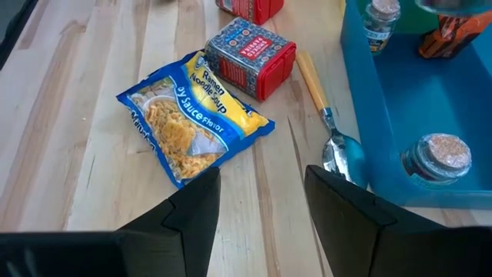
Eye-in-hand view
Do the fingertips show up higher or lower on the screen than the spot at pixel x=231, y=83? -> lower
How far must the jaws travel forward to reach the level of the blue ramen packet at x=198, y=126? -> approximately 12.9 cm
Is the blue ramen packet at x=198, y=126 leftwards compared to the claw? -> yes
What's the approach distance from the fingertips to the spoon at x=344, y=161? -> approximately 12.4 cm
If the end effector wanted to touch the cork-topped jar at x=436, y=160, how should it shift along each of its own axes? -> right: 13.2 cm / down: 2.5 cm / forward: 7.2 cm
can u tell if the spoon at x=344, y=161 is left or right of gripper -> right
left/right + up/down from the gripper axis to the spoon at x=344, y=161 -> right: 8.5 cm / down: 5.1 cm
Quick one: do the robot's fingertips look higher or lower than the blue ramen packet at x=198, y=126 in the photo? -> lower
